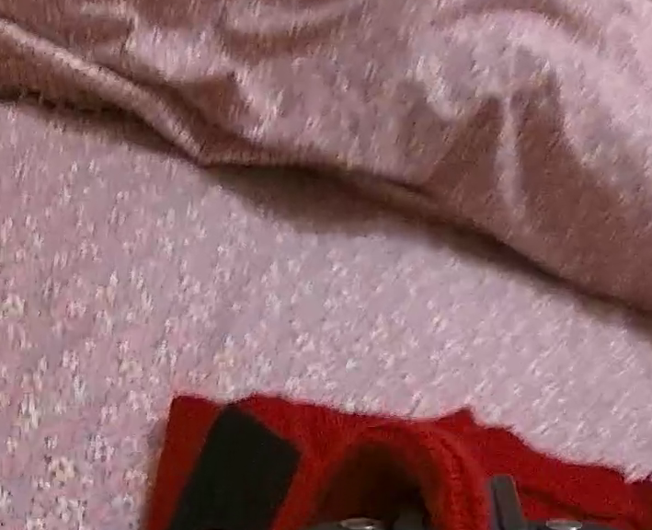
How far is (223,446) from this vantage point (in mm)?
256

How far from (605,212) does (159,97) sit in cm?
32.6

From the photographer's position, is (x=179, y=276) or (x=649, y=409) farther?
(x=649, y=409)

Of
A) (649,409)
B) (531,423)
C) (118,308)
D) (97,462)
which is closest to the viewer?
(97,462)

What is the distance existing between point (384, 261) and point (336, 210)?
55 mm

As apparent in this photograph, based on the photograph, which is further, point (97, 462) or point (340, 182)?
point (340, 182)

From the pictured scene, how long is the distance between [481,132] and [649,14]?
1.045ft

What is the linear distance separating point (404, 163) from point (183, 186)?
0.469 feet

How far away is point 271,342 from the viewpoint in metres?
0.37

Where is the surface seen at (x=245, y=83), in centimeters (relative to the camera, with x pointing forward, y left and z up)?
(43.5, 5.5, 11.7)

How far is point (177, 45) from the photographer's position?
0.44m

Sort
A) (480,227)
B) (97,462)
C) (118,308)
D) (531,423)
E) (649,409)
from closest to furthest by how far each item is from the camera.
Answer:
(97,462) → (118,308) → (531,423) → (649,409) → (480,227)

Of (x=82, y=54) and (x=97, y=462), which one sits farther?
(x=82, y=54)

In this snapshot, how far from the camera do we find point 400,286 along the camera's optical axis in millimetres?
447

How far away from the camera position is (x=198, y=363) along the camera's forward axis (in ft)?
1.12

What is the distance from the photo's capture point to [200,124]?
45.3cm

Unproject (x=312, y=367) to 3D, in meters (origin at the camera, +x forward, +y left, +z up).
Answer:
(0.368, 0.008, -0.054)

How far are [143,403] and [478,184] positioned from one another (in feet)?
0.91

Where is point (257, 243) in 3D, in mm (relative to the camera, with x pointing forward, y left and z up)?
(426, 42, 14)

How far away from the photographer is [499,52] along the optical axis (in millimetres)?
441

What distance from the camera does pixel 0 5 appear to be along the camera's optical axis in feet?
1.27

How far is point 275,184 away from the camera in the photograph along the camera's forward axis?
47.6cm

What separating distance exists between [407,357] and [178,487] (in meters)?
0.18
